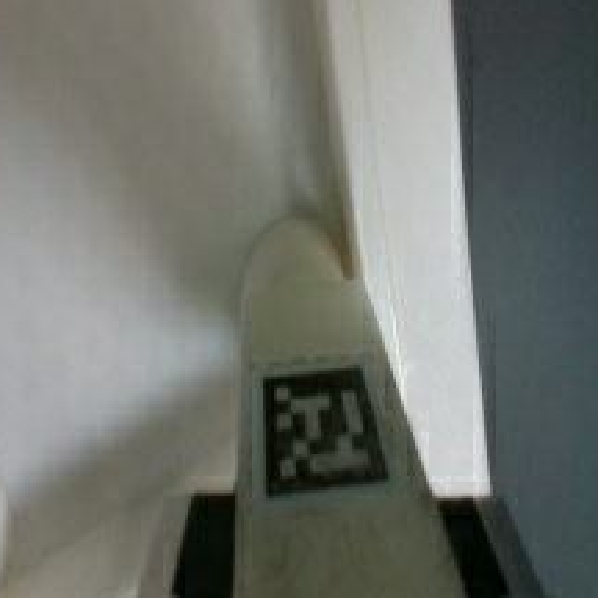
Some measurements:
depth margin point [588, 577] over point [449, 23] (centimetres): 9.0
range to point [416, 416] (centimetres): 11.8
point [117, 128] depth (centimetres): 11.2
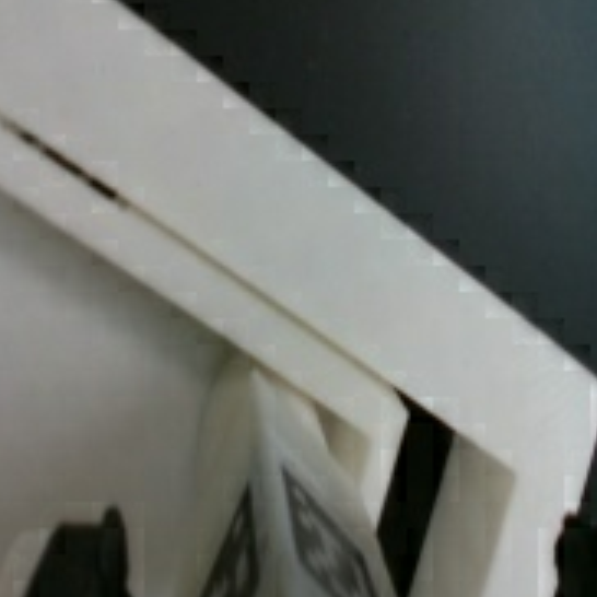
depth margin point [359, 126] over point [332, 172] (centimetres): 3.1
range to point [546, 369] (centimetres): 12.4
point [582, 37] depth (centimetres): 14.7
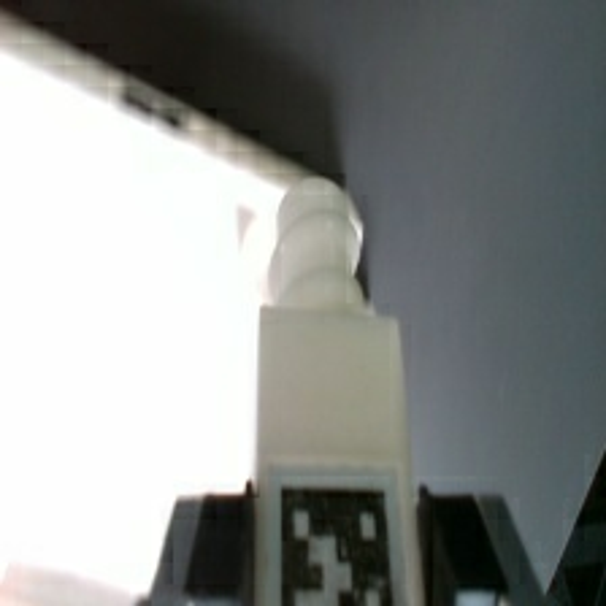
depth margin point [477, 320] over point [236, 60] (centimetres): 4.1
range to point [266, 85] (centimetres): 17.6
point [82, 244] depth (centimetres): 17.5
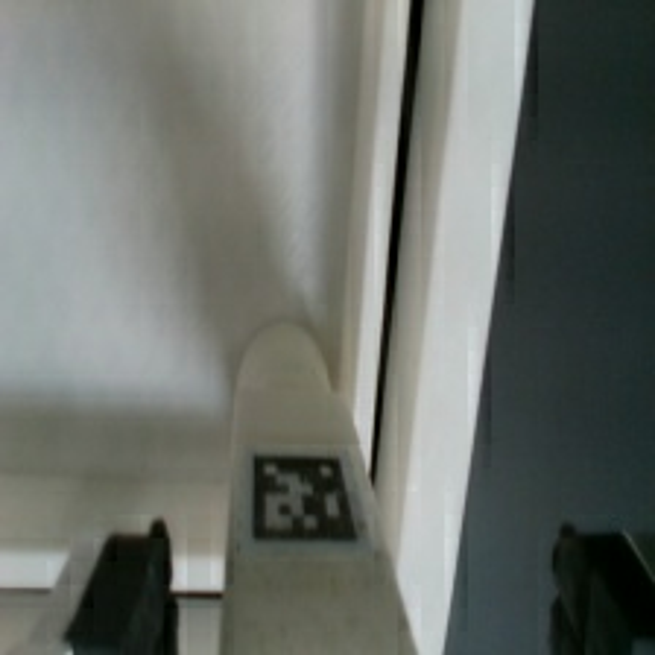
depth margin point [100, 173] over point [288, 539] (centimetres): 4.8
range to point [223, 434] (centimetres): 15.0
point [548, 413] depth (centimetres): 18.1
